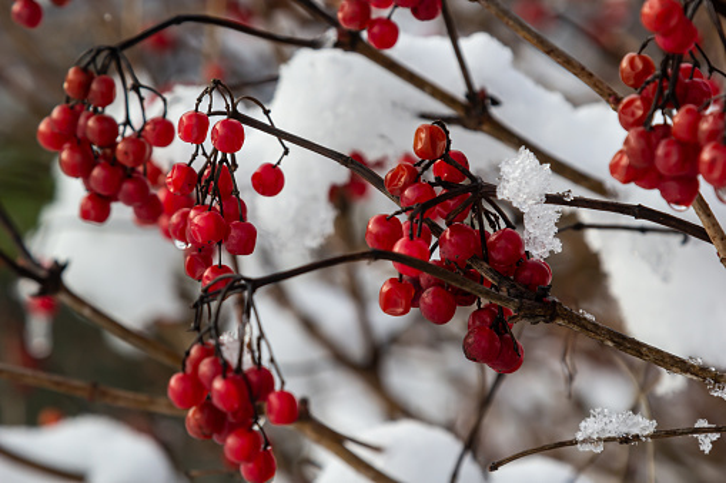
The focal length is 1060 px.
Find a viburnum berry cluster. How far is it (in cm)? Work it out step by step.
Pixel: (451, 247)
Edges: (417, 130), (508, 372)
Apparent size = √((508 − 417)² + (372 − 130)²) = 259 px
True size ≈ 6.3 cm
Depth = focal length × true size ÷ apparent size = 1060 × 6.3 ÷ 259 = 25.8 cm
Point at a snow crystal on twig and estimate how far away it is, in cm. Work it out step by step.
Pixel: (531, 201)
Edges: (519, 148), (548, 254)
Apparent size = √((548 − 519)² + (254 − 148)²) = 110 px
True size ≈ 2.7 cm
Depth = focal length × true size ÷ apparent size = 1060 × 2.7 ÷ 110 = 26.0 cm
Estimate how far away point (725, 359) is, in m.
0.340
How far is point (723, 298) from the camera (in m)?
0.355
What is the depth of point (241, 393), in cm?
25.3
